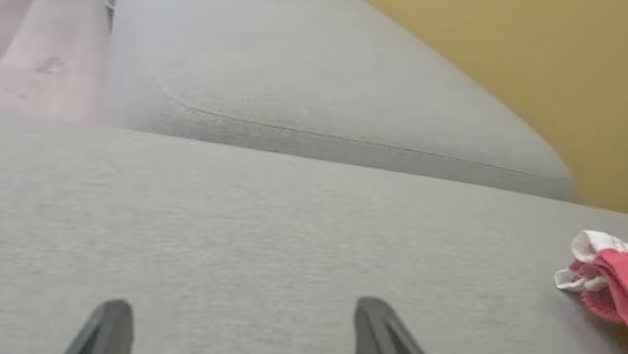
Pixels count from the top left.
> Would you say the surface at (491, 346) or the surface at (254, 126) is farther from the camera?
surface at (254, 126)
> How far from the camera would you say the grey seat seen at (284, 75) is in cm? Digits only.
65.2
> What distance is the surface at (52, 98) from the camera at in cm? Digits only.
125.9
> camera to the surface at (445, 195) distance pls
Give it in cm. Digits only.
42.7
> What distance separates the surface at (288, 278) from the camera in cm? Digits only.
25.7
